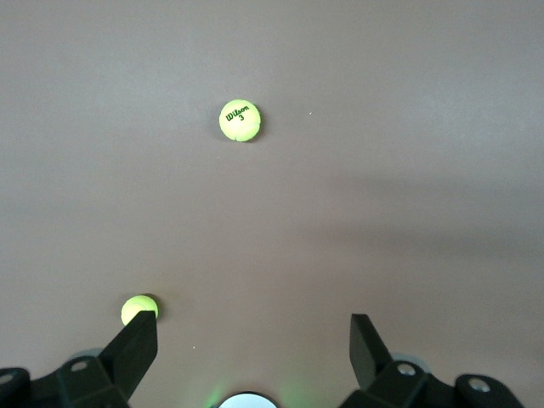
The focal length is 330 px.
Query: Give me the range from the camera to the point at (223, 322). A rough figure will do.
Result: About 27 in from the camera.
Query: Give me the range from the camera to the point at (475, 379). A rough figure will do.
Result: About 4 in from the camera.
Query: Give me the range from the camera to the point at (280, 119). A rough figure will do.
Result: About 23 in from the camera.
Query: Give me the range from the camera to the point at (473, 235). A rough figure will do.
Result: About 25 in from the camera.
